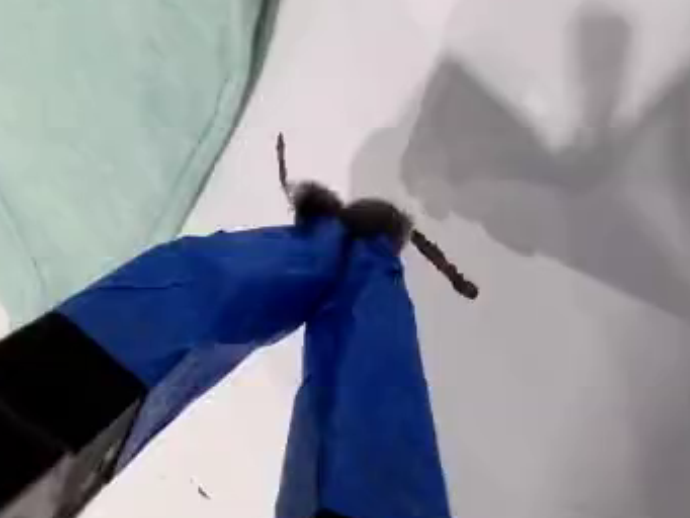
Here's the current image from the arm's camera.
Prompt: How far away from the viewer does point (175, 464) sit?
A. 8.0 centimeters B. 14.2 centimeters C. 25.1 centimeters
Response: C

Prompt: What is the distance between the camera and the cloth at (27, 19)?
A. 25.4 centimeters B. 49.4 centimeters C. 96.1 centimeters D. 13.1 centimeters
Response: A

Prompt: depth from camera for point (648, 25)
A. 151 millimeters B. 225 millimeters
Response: A

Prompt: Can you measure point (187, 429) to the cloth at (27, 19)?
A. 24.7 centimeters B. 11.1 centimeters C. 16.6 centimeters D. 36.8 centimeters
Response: B

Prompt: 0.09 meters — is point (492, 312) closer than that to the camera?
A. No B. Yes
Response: A

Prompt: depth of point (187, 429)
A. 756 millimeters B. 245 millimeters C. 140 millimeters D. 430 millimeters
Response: B

